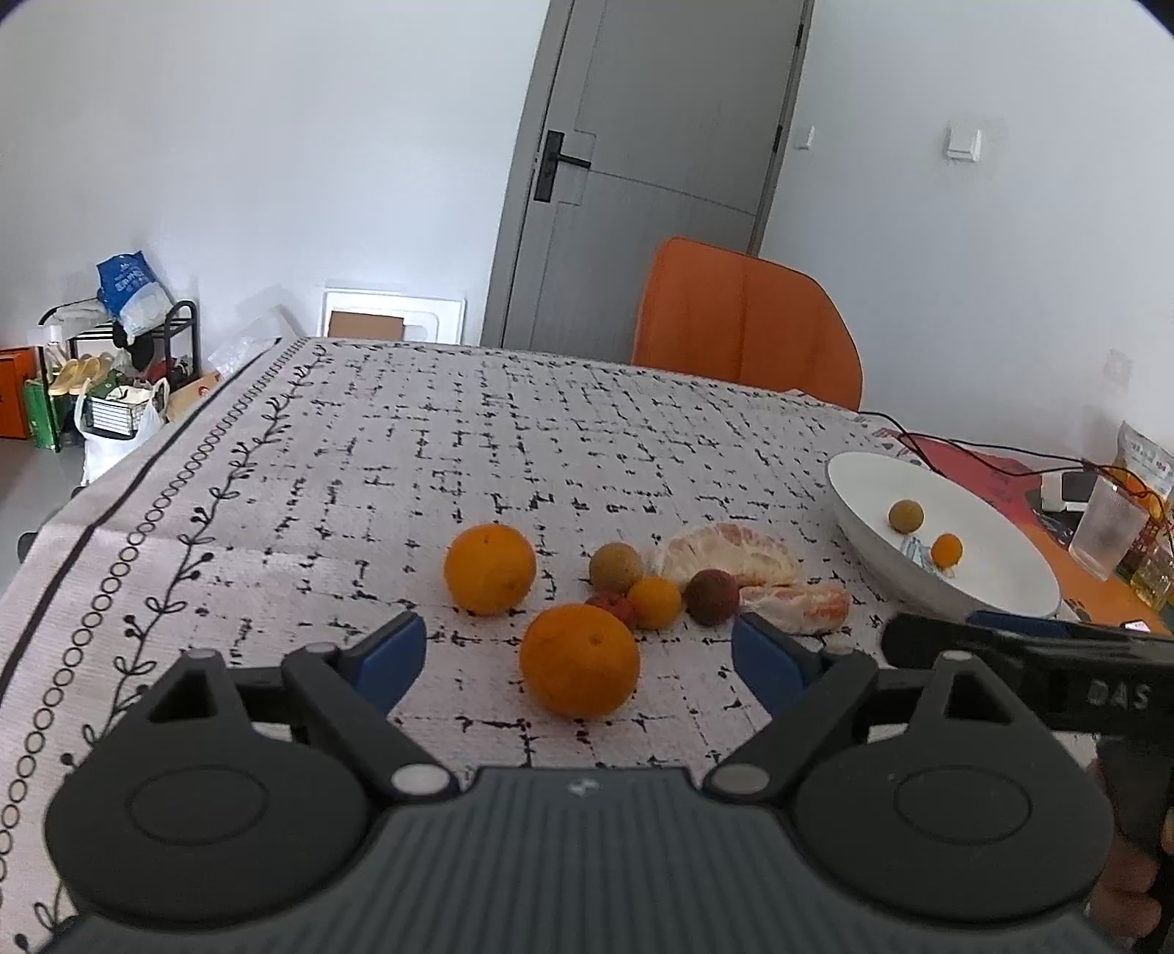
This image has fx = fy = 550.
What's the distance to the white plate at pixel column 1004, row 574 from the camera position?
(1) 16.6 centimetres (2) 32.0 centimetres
(2)
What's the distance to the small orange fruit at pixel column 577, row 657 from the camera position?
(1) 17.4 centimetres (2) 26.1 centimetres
(1)
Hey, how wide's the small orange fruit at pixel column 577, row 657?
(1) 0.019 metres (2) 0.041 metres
(2)
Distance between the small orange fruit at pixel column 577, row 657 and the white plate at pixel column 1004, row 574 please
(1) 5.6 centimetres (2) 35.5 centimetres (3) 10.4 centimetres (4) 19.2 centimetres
(2)
